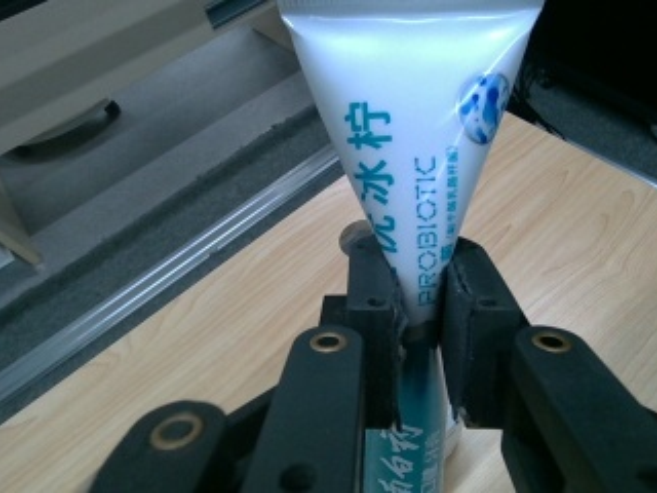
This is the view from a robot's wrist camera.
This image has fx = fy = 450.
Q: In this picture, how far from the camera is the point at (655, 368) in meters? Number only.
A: 0.33
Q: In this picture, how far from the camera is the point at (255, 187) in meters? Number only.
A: 1.42
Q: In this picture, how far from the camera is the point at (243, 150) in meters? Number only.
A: 1.53
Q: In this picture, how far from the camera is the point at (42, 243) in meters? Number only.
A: 1.46
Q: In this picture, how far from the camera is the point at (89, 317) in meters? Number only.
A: 1.24
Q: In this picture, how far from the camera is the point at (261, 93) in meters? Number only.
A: 1.70
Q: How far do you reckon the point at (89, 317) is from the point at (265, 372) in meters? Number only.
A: 1.03
